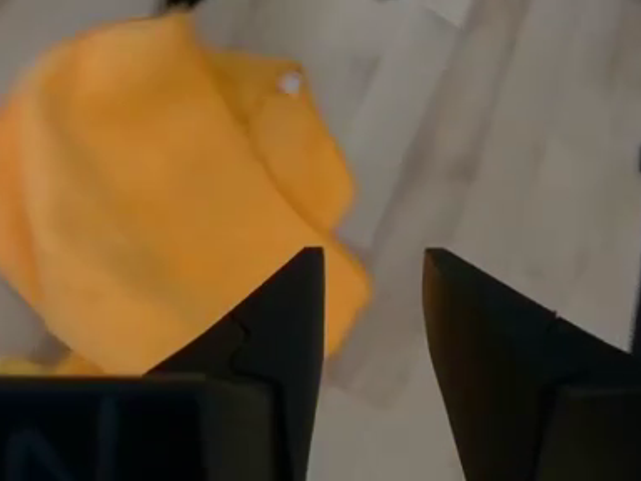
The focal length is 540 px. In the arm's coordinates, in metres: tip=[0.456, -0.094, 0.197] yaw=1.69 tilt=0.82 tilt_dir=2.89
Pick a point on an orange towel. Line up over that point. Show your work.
Orange towel: pixel (146, 182)
Spot straight below the gripper: (218, 362)
Offset right in the image ≈ -0.047 m
Offset up in the image ≈ 0.089 m
Image right, in the arm's axes = (cos(yaw), sin(yaw)) = (cos(1.69), sin(1.69)) = (-0.119, 0.993)
Image up, in the arm's axes = (-sin(yaw), cos(yaw)) = (-0.993, -0.119)
Move = offset right · image right + offset up · image up = -0.047 · (-0.119, 0.993) + 0.089 · (-0.993, -0.119) = (-0.083, -0.057) m
New position = tip + move = (0.456, -0.094) + (-0.083, -0.057) = (0.373, -0.151) m
Length of the move = √((-0.083)² + (-0.057)²) = 0.101 m
Lined up before moving (within 0.02 m)? 0.101 ≥ 0.02, so no
